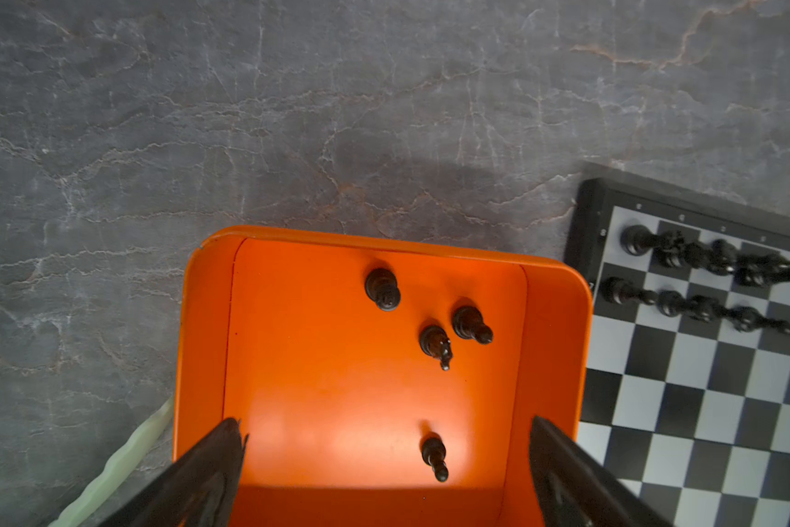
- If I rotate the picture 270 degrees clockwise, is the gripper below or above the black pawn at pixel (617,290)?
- below
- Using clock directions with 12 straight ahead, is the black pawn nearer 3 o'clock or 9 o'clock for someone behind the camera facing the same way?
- 3 o'clock
